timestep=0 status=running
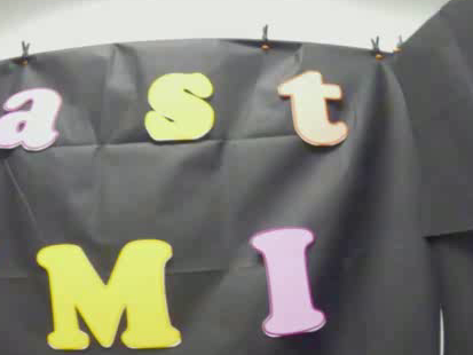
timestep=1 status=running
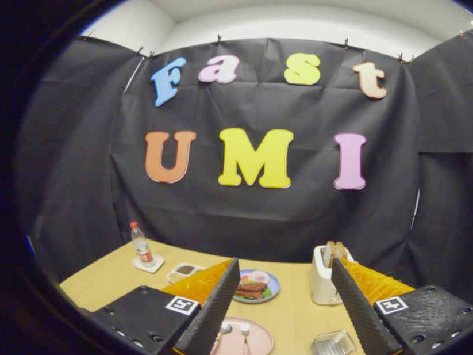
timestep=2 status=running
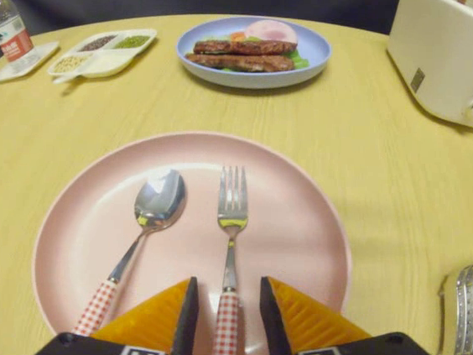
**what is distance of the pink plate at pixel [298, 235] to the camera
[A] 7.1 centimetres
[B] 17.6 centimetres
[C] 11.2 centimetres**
B

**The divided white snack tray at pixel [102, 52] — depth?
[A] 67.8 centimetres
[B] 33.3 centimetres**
B

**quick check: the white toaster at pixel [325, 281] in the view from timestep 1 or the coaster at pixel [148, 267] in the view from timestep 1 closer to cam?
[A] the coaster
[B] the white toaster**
B

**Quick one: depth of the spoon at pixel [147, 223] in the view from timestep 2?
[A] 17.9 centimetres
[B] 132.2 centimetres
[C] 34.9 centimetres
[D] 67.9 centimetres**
A

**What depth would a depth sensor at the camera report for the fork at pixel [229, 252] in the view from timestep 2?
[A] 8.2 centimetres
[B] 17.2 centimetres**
B

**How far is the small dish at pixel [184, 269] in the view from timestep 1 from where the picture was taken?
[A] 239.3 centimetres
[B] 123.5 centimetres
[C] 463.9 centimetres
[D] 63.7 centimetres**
D

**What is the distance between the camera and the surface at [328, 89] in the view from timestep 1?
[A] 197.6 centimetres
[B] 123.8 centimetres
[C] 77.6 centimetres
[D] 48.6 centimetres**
C

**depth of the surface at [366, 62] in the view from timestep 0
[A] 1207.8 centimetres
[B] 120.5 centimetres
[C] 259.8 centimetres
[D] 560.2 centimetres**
B

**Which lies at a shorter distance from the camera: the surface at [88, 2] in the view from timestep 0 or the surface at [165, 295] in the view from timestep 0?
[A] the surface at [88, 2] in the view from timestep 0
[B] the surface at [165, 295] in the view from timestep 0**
B

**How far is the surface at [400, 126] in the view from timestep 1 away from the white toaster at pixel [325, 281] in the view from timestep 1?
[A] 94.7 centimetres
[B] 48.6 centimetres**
A

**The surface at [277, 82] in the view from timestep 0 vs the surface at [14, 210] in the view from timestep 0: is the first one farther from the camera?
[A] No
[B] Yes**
B

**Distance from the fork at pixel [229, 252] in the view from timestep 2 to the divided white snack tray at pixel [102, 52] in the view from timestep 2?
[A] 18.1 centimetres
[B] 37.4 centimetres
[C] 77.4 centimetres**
B

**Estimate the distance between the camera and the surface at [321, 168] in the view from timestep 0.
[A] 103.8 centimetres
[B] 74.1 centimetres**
A

